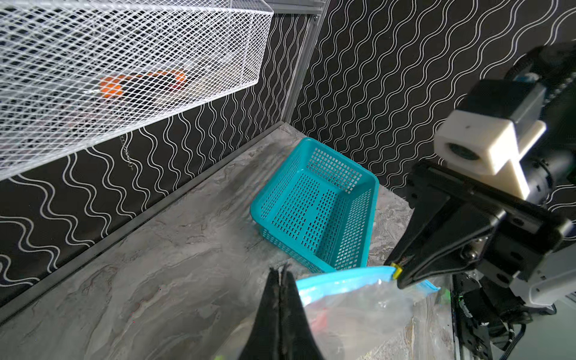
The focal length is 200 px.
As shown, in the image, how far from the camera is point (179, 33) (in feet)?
0.646

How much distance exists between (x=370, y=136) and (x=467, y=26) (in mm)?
365

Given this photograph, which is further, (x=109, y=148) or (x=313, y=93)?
(x=313, y=93)

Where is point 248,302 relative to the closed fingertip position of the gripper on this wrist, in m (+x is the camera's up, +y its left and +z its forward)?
(-0.199, 0.068, 0.307)

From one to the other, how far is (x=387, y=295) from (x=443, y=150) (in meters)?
0.116

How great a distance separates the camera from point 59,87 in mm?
146

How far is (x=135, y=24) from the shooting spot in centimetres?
16.5

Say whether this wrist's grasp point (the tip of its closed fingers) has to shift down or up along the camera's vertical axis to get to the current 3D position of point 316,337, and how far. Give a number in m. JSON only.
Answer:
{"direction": "down", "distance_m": 0.057}

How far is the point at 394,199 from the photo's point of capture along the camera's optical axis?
74.0cm

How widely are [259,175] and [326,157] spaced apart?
223 mm

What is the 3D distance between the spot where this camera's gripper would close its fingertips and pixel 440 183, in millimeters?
165

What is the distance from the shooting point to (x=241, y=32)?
0.265 metres

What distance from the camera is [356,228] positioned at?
0.516m

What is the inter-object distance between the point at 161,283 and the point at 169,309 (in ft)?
0.154

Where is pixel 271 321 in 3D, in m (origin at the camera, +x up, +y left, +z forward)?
(-0.047, 0.004, 0.066)

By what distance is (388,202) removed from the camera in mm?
720

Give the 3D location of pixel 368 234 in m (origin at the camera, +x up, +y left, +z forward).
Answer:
(-0.143, -0.198, 0.464)

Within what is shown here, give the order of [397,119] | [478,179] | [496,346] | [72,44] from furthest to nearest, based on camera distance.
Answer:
[397,119] → [496,346] → [478,179] → [72,44]

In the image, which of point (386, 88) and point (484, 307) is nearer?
point (484, 307)

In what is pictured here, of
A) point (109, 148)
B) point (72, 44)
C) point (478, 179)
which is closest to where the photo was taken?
point (72, 44)

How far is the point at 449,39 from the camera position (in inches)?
21.04

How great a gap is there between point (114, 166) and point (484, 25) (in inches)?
34.43

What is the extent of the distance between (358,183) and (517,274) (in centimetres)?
49.0

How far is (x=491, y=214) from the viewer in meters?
0.147

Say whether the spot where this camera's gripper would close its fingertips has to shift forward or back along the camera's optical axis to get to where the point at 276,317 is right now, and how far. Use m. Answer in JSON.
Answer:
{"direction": "back", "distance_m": 0.027}

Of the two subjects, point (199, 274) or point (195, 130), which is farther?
point (195, 130)

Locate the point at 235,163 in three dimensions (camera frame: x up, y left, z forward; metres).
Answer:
(0.015, 0.148, 0.637)
